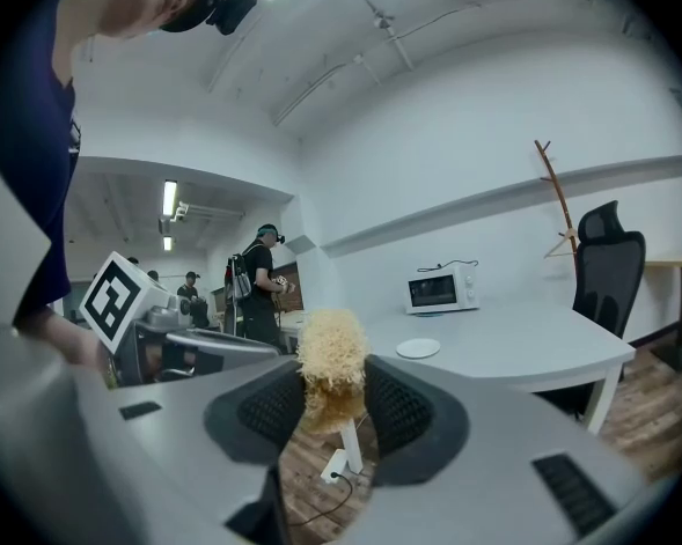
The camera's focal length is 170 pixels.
The z-distance from the camera to the surface at (x=331, y=237) is 1.85 m.
In camera coordinates, the surface at (x=433, y=185) has a depth of 1.23 m.
Comparing the surface at (x=224, y=190) with the surface at (x=407, y=249), the nearer to the camera is the surface at (x=407, y=249).
From the look of it, the surface at (x=224, y=183) is 1.38 m from the camera.
Relative to the camera, the surface at (x=410, y=115) sits at a depth of 1.26 m.
Along the camera's viewing axis, the surface at (x=346, y=396) is 0.10 m out.
